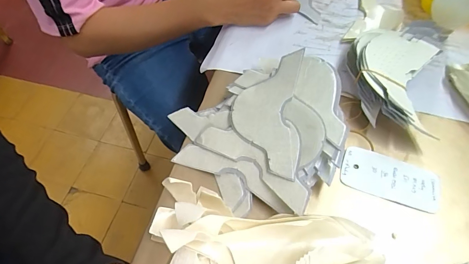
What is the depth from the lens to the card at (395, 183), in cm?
34.7
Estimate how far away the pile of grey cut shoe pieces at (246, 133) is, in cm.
35.2
